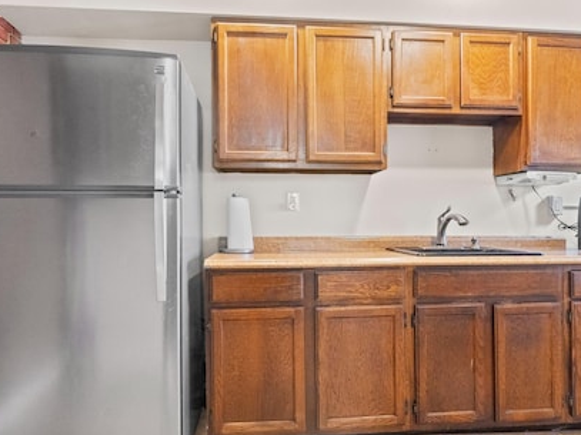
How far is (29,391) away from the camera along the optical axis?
190 cm

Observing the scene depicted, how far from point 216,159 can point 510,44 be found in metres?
1.73

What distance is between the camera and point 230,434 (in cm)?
216

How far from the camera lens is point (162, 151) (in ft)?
6.33

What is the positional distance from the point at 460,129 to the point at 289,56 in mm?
1175

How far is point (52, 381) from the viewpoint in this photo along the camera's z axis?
1907 millimetres

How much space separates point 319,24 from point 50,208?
160 cm

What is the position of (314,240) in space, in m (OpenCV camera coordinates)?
(0.15, 0.13, 2.82)

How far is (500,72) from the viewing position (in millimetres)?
2589

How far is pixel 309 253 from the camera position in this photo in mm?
2684

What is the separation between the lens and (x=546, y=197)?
2964 millimetres

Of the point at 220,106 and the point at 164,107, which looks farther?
the point at 220,106

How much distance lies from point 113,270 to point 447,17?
2.10 metres

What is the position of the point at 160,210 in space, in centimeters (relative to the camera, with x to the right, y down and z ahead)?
(-52, -3, 193)

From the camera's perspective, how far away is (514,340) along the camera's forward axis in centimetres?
226

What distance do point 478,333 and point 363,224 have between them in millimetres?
921

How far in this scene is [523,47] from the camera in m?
2.59

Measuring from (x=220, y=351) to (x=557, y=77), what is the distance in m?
2.30

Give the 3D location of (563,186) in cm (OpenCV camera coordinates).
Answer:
(172, -20, 297)

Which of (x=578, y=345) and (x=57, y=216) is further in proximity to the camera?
(x=578, y=345)

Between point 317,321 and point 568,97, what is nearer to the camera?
point 317,321
